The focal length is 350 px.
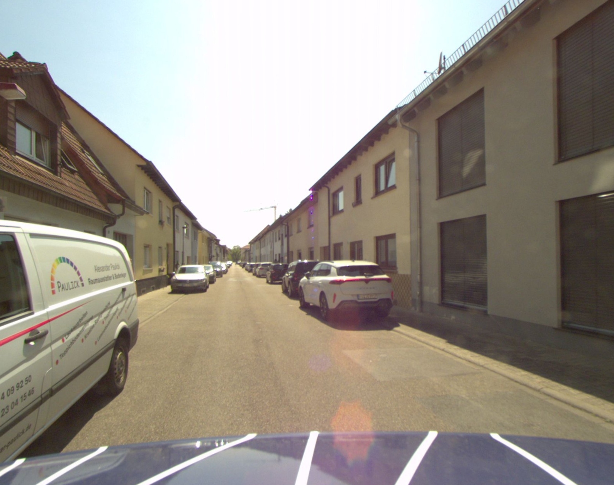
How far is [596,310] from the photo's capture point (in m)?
5.37

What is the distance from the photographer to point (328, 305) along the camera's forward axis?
8424mm

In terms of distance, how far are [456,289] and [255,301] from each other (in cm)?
831

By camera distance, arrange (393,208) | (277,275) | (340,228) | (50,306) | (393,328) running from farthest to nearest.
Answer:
(277,275)
(340,228)
(393,208)
(393,328)
(50,306)

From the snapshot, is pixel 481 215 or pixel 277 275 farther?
pixel 277 275

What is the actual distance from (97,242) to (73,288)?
31.2 ft

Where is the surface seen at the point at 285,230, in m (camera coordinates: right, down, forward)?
(-2.18, -1.31, 38.51)

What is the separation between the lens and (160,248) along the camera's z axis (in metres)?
21.8

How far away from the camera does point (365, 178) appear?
14797mm

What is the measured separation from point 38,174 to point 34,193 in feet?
5.65

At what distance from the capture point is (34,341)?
2.54m

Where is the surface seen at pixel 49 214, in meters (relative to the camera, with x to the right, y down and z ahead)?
(-6.24, -0.66, 8.75)

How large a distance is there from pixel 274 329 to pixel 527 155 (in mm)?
6541

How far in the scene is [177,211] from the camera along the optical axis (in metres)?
27.8

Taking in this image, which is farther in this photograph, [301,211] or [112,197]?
[301,211]

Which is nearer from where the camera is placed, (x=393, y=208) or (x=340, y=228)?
(x=393, y=208)

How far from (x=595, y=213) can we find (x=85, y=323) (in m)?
7.07

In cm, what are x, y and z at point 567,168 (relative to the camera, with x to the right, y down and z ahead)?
(439, -124, 584)

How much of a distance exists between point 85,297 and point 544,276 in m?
7.01

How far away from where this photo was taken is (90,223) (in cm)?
1111

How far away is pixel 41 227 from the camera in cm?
839

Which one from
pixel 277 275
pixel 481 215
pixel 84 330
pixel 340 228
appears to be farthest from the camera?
pixel 277 275

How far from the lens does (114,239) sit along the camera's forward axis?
557 inches
